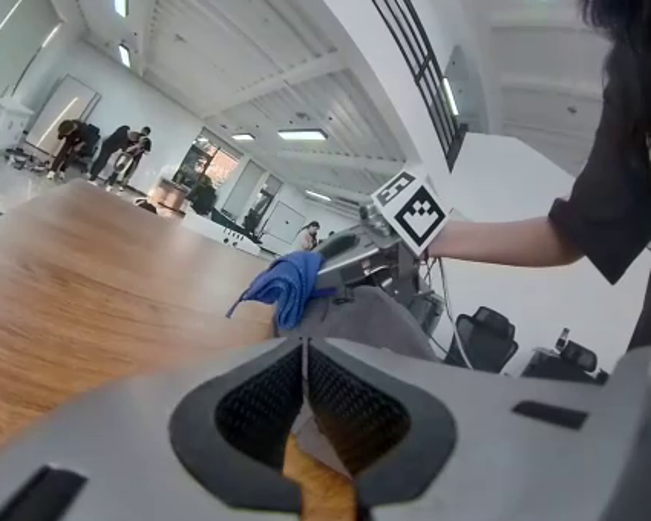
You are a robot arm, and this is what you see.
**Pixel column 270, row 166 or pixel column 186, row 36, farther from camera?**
pixel column 270, row 166

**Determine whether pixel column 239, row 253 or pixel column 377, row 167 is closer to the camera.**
pixel column 239, row 253

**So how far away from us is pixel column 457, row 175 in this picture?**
10.2 feet

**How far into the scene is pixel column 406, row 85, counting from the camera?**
6.2 feet

